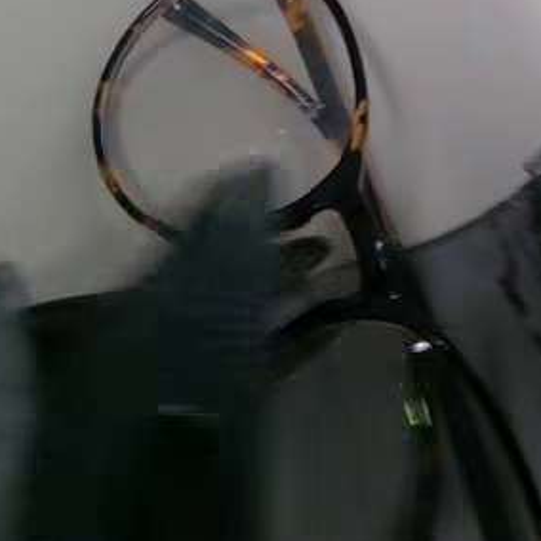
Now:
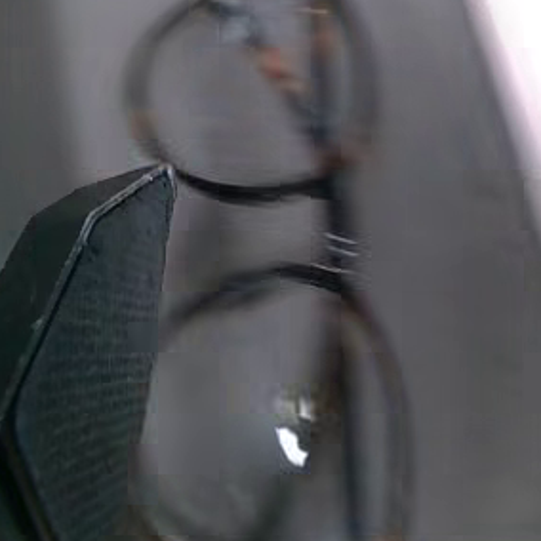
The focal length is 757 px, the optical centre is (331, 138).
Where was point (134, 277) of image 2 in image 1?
on the gripper
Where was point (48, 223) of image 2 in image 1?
on the gripper
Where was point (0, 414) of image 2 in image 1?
on the gripper
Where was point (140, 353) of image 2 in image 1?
on the gripper
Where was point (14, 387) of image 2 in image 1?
on the gripper
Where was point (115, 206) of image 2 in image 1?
on the gripper
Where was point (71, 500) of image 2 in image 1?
on the gripper
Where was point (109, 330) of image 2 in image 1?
on the gripper
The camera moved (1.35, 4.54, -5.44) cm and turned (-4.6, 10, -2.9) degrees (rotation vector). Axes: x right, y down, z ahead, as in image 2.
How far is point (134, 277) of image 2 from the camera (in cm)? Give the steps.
Match in image 1: it moves with the camera, so can't triangulate
Estimated depth ~ 8.4 cm
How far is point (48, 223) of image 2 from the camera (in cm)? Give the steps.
Match in image 1: it moves with the camera, so can't triangulate
Estimated depth ~ 7.6 cm
